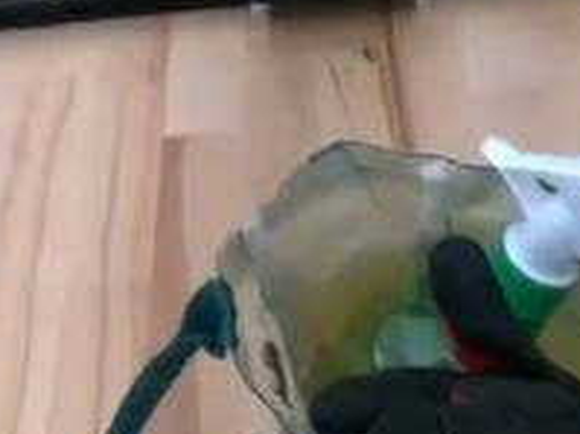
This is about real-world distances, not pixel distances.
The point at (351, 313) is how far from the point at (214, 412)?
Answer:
I get 0.185 m.
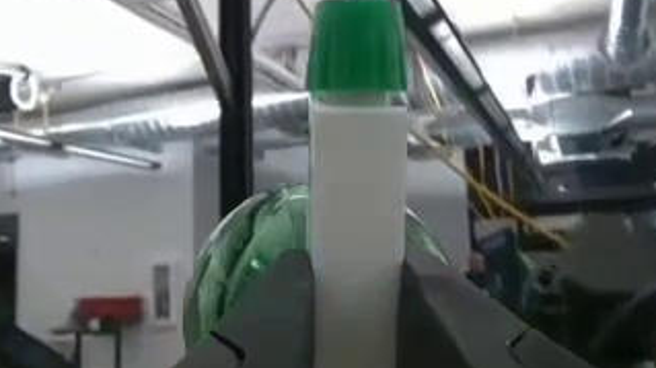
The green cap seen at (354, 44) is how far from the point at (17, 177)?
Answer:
I get 6.298 m.
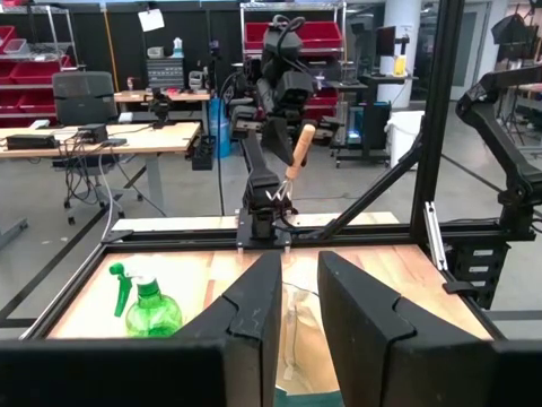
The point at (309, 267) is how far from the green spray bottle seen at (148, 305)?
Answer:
I get 0.356 m.
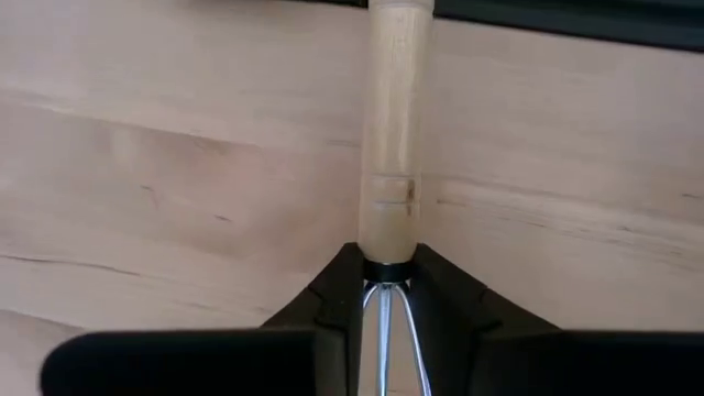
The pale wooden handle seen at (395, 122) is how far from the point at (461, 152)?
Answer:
I get 0.050 m.
